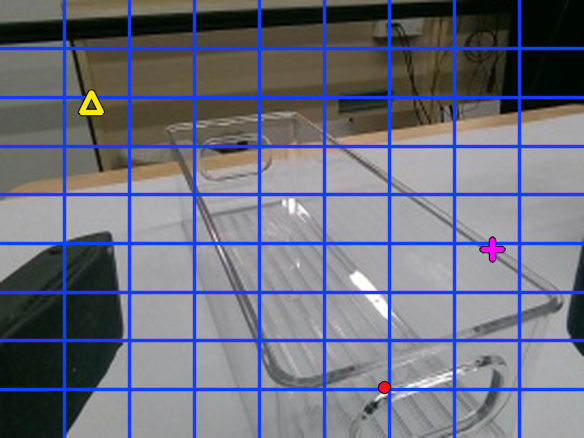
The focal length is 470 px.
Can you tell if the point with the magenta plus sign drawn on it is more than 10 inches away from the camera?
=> no
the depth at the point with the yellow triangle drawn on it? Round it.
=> approximately 54 inches
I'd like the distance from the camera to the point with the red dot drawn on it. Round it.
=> approximately 5 inches
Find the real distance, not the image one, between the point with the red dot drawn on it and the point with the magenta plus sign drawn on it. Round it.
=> approximately 3 inches
